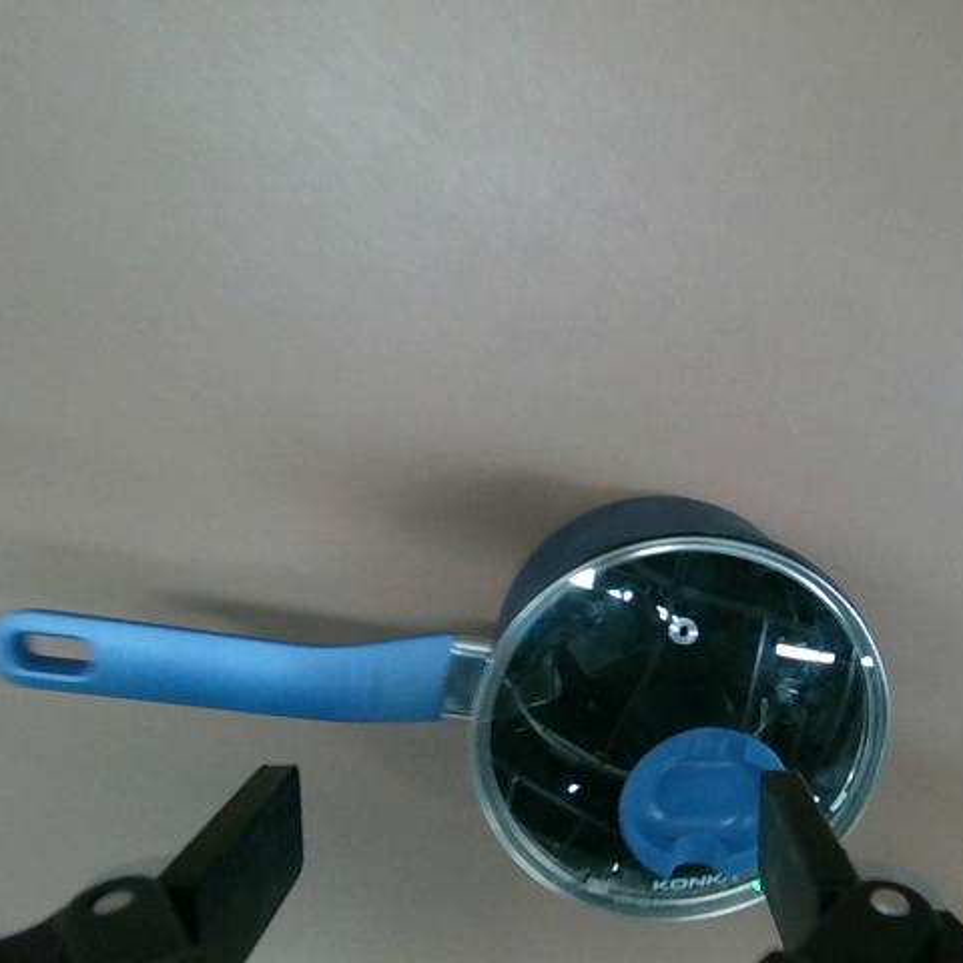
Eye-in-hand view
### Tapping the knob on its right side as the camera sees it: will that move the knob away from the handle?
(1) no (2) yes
1

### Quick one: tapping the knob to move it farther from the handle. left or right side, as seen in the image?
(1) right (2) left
2

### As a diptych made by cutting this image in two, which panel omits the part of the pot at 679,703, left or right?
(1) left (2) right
1

